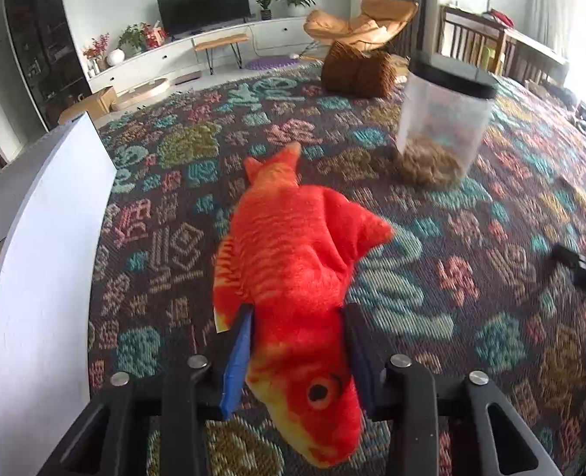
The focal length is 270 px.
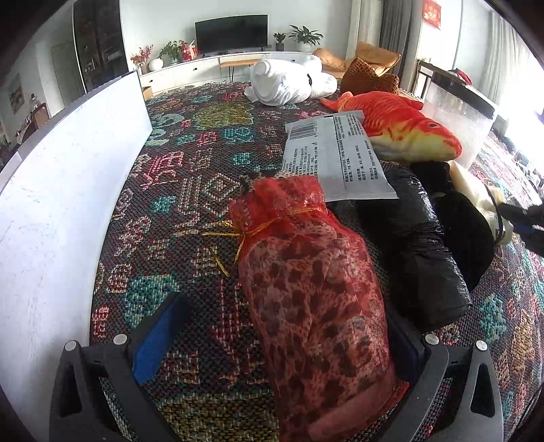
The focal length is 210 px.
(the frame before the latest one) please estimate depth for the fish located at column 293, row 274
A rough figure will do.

Approx. 0.12 m.

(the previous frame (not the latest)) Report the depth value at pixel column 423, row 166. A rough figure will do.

Approx. 0.22 m.

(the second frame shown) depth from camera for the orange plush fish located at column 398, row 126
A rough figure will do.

Approx. 0.14 m.

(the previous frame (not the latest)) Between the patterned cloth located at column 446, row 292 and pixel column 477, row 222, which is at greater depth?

Pixel column 477, row 222.

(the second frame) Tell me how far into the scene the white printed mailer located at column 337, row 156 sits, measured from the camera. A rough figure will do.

Approx. 0.14 m.

